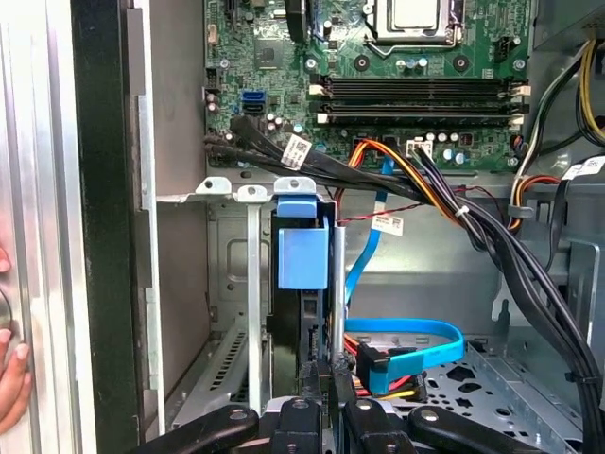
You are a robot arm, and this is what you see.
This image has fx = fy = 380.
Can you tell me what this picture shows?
It shows the inside of a desktop computer, with a green motherboard, bundles of cables and a blue-latched part in a metal frame, while black gripper fingers reach in from the bottom.

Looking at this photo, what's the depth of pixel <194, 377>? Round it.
24 cm.

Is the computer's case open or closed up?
It is open, with the parts inside exposed.

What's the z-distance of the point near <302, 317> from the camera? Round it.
17 cm.

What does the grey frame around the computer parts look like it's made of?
It looks like it's made of sheet metal.

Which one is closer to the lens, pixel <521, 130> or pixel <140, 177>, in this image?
Pixel <140, 177>.

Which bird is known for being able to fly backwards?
The hummingbird

